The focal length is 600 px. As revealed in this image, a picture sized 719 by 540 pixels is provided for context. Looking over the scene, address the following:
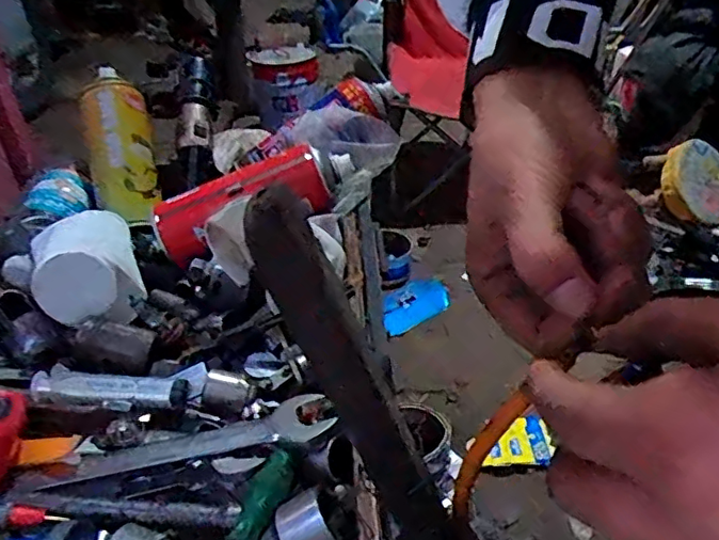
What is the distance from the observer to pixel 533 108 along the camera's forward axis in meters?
0.255

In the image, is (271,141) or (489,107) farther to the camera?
(271,141)

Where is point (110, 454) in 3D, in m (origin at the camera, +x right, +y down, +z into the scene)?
(-0.164, 0.121, 0.398)

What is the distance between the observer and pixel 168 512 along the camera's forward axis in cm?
36.8

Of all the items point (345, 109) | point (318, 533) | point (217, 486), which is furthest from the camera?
point (345, 109)

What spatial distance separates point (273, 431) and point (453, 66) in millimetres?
2047

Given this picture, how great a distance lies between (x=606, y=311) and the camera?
0.216m

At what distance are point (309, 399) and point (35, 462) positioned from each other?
0.178m

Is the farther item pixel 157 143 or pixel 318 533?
pixel 157 143

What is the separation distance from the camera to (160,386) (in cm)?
42.4

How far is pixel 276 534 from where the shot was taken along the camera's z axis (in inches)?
13.57

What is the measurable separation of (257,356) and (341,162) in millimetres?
204

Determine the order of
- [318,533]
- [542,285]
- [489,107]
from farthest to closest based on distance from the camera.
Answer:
[318,533]
[489,107]
[542,285]

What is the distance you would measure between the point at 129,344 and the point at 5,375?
0.098m

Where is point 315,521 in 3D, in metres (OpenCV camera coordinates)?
(-0.025, 0.143, 0.344)

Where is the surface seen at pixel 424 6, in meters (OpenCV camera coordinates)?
(0.230, -0.939, 2.154)

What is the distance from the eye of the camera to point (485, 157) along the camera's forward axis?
10.02 inches

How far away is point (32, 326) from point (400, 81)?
74.73 inches

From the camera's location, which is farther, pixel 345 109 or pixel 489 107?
pixel 345 109

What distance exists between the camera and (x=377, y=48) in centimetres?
250.6

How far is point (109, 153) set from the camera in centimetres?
59.4

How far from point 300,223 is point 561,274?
13.46 inches

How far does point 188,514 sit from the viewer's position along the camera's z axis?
36.9 cm
